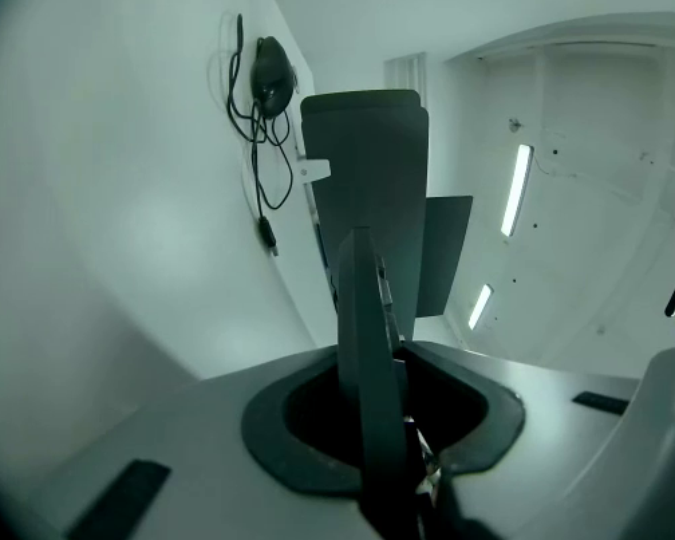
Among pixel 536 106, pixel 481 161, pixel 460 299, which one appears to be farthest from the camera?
pixel 460 299

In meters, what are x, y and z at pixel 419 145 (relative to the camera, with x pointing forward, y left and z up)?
(0.325, -0.153, 0.241)

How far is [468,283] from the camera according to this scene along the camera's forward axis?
4084 mm

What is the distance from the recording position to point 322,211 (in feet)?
1.366

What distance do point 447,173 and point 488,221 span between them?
119.3 cm

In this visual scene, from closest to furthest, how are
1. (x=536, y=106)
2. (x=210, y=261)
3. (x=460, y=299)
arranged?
1. (x=210, y=261)
2. (x=536, y=106)
3. (x=460, y=299)

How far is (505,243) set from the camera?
271.7cm

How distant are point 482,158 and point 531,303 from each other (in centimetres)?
269.2

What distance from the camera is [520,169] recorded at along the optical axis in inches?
62.50

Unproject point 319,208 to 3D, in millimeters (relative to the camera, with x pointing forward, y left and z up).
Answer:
(412, 40, 127)

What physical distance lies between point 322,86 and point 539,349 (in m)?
5.301

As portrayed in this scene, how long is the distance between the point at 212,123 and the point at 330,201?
303 mm

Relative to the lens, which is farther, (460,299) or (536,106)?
(460,299)

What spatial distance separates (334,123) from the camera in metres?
0.310

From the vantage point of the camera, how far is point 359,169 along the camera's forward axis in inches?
14.20

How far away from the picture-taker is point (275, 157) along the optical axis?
24.0 cm

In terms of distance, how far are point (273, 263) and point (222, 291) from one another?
0.094 m

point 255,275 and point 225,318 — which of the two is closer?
point 225,318

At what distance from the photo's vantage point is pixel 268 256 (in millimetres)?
209

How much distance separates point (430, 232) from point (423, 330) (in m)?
4.728

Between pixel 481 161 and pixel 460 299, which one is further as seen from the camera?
pixel 460 299

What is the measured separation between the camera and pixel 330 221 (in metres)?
0.432

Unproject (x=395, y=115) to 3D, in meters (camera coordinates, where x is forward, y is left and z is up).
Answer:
(0.296, -0.097, 0.279)
